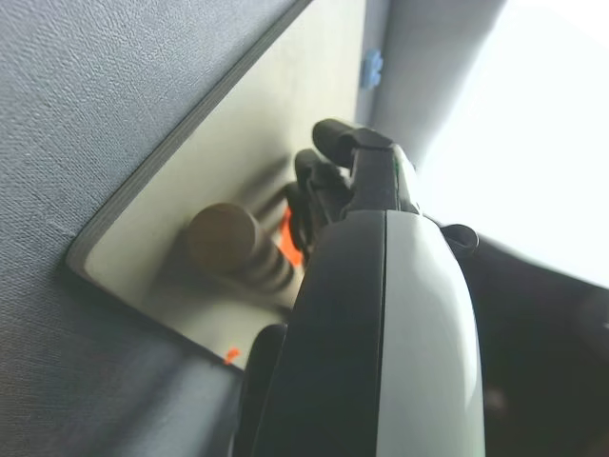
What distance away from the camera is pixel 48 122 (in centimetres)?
6.6

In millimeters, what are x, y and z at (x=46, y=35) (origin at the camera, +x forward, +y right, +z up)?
(60, -55, 41)

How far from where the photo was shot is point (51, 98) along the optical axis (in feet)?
0.214

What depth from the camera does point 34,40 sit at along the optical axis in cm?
5.8

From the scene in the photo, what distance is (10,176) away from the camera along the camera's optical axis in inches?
2.50

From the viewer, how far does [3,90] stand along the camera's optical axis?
57 millimetres

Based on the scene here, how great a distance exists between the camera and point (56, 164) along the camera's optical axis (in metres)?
0.071

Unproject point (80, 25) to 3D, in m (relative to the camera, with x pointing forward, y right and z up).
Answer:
(0.065, -0.052, 0.046)

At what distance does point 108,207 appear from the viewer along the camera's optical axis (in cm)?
8.7

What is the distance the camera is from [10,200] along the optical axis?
65 millimetres

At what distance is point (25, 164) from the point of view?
0.065m
